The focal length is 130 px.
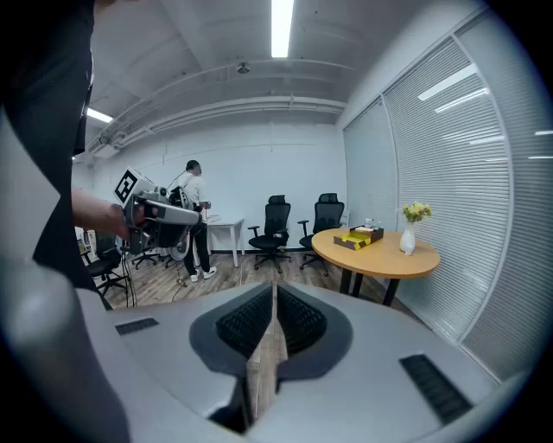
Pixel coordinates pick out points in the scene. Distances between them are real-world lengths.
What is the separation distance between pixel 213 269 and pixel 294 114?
10.603 ft

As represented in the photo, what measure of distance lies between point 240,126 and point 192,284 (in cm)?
289.3

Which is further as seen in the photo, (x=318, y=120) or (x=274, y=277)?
(x=318, y=120)

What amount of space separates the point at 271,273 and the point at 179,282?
1335 millimetres

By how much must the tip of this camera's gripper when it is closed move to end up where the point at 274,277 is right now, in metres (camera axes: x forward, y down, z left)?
(1.646, 0.772, 0.037)

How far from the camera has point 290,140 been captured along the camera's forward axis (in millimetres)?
2300

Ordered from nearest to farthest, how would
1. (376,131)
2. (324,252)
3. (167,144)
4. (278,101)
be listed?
1. (324,252)
2. (376,131)
3. (278,101)
4. (167,144)

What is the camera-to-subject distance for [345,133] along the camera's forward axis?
6.521 feet

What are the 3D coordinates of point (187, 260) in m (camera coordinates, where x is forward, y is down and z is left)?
(1.576, 0.589, 1.275)

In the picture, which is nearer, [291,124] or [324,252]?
[324,252]

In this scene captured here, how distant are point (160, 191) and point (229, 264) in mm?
2192

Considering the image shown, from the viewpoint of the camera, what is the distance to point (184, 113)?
5.512 feet

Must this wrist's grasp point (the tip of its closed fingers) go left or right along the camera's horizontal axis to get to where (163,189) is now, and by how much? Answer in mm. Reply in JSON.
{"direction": "left", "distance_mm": 241}

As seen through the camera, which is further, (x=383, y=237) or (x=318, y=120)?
(x=318, y=120)

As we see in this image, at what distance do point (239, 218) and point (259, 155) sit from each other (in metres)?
1.269

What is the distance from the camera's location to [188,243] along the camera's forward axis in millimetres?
1457

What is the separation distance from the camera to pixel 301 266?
1929 millimetres

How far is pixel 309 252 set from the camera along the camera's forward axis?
251.9cm

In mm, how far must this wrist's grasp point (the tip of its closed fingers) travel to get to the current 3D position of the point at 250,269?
2063

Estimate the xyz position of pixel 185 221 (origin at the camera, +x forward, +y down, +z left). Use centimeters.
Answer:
(19.9, 0.3, 16.0)

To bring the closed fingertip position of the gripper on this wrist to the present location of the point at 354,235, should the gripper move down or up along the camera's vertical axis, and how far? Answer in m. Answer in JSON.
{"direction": "down", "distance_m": 0.086}

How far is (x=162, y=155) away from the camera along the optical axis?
2.262 m

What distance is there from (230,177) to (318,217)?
5.931ft

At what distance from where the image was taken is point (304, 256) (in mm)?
2308

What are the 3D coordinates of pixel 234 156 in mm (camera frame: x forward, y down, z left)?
(2328, -1227, 836)

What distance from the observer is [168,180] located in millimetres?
2342

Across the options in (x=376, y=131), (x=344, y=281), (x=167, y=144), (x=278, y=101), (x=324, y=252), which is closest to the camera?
(x=324, y=252)
